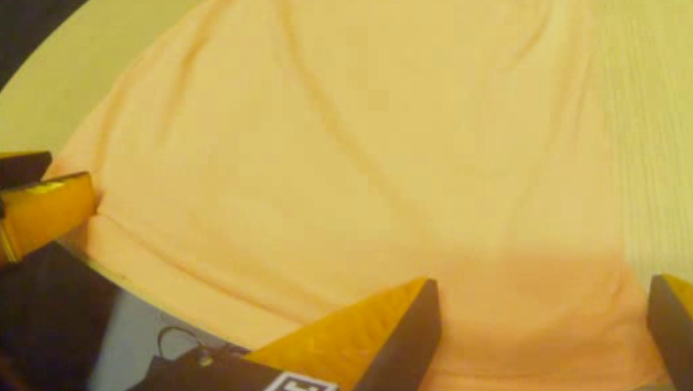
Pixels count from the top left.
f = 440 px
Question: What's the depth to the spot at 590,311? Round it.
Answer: 14 cm

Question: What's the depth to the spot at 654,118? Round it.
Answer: 17 cm

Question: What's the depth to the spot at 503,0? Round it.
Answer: 25 cm

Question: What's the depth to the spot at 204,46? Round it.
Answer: 31 cm

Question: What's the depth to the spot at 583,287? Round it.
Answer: 14 cm

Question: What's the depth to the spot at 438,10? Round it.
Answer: 26 cm

